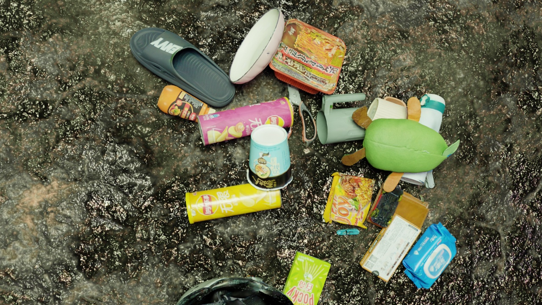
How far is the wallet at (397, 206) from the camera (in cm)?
96.2
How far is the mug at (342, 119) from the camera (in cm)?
92.6
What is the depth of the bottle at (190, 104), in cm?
90.8
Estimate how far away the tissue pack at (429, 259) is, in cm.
93.9
